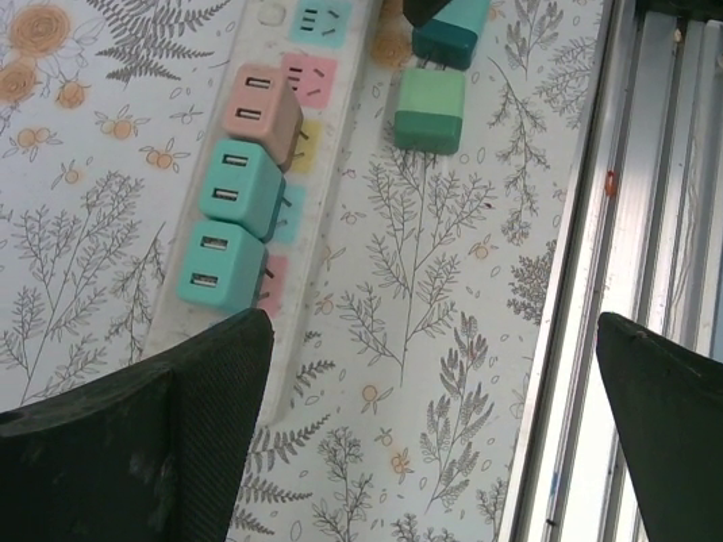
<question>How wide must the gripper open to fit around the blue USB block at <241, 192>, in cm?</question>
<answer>4.1 centimeters</answer>
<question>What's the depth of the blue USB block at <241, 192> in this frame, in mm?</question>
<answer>253 millimeters</answer>
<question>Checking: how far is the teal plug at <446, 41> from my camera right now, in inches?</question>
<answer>13.1 inches</answer>
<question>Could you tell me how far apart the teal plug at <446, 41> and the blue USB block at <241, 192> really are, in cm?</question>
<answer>16.7 centimeters</answer>
